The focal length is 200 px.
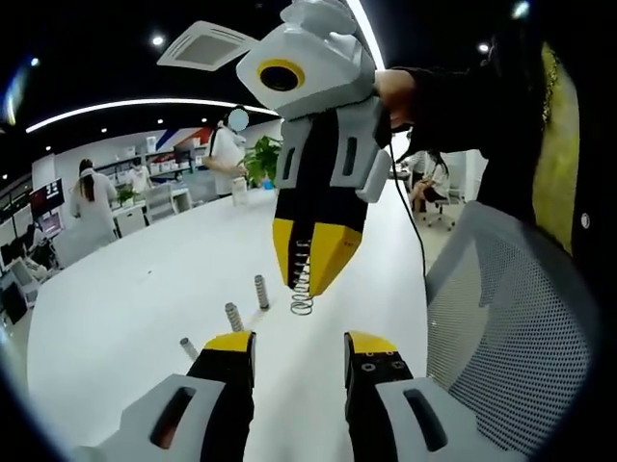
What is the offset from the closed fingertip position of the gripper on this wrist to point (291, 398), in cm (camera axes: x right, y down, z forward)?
(-1.5, 10.2, 4.2)

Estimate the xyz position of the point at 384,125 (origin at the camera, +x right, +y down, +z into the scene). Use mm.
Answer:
(51, -72, 107)

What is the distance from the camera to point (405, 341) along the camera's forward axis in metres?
0.210

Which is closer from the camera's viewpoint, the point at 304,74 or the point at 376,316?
the point at 304,74

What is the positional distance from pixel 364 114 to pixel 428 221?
11.296ft

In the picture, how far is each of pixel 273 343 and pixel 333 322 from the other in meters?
0.085

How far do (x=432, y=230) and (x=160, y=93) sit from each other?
5.560 meters

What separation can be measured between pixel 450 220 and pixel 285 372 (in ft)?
12.298

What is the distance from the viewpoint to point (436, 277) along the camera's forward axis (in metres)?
0.312

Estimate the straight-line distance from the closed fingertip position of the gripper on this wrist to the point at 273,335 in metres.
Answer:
0.152

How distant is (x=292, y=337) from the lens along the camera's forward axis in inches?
9.46

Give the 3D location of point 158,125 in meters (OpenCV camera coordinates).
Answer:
(-3.869, -3.032, 3.781)

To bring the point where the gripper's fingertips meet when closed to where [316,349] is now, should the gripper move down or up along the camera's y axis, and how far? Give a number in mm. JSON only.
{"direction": "down", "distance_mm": 75}

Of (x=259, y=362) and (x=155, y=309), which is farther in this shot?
(x=155, y=309)

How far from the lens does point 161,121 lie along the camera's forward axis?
3.781 meters

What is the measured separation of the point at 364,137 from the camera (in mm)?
106

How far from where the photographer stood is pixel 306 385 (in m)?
0.173

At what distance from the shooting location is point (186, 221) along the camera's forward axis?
33.47 inches

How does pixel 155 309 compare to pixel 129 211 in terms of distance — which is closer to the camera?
pixel 155 309

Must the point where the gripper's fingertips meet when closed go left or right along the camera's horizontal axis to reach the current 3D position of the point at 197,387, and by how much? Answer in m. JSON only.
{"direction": "left", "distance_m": 0.041}

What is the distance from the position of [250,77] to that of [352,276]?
0.340m

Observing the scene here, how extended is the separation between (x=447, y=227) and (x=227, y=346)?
3.489m

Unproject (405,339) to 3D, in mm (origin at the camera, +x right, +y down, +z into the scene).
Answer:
(129, 127, 213)

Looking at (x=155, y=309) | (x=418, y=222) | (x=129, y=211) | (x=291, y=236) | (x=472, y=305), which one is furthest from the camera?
(x=418, y=222)

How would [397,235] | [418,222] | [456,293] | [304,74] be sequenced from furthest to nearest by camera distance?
[418,222], [397,235], [456,293], [304,74]

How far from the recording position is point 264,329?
0.255 m

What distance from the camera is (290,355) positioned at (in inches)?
8.36
